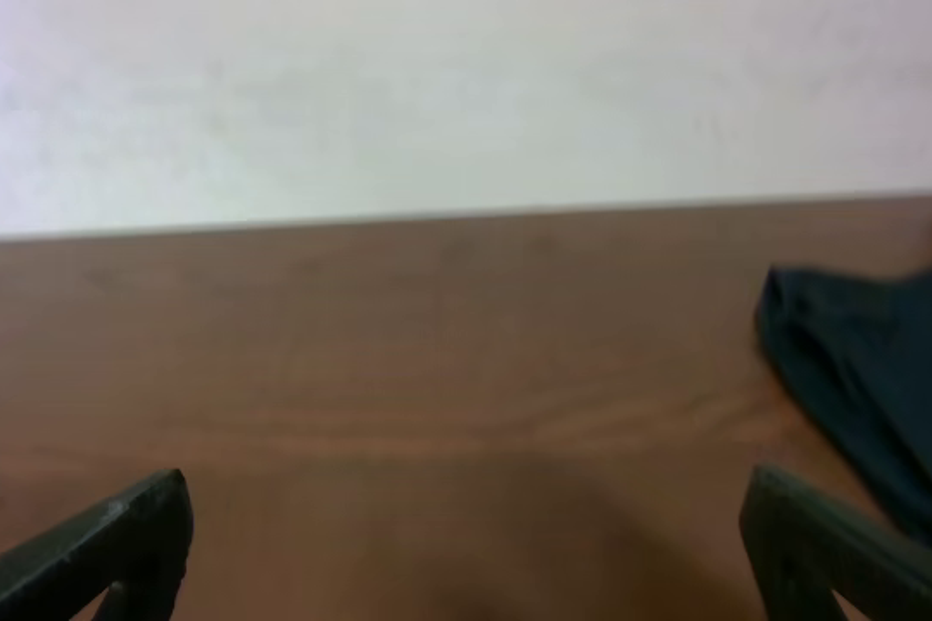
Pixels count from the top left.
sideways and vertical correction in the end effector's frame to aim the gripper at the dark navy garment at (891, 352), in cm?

right: 26.0 cm, down: 9.4 cm

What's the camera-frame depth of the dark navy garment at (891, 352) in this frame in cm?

33.9 cm

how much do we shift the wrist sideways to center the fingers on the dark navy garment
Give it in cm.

right: 26.0 cm

